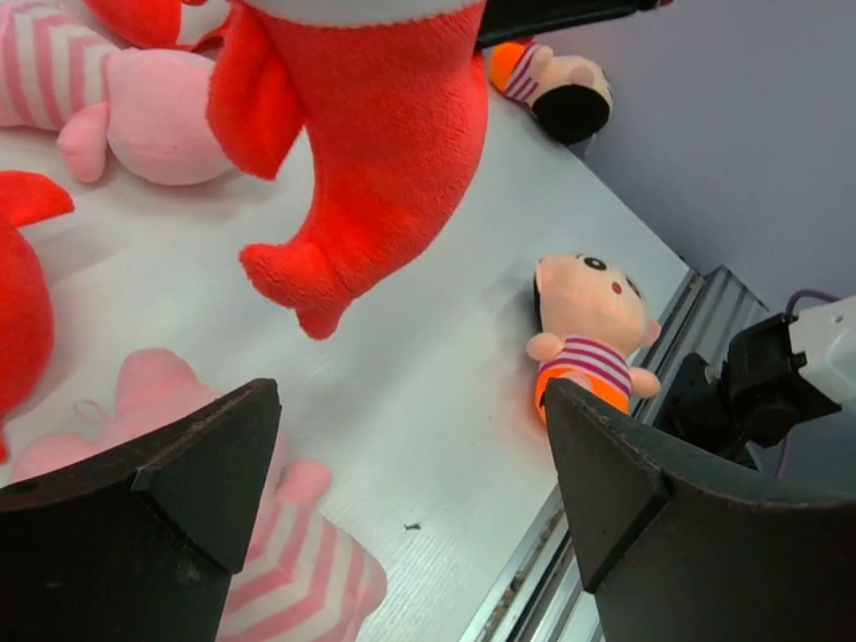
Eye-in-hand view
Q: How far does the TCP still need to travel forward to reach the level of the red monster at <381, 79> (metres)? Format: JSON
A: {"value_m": 0.061}
